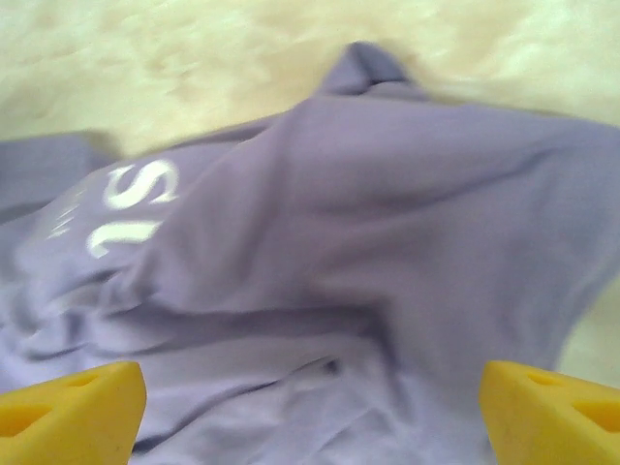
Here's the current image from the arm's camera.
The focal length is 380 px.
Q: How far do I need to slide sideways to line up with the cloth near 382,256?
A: 30 millimetres right
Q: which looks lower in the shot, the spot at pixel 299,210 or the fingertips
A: the fingertips
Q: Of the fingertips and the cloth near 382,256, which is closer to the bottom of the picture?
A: the fingertips
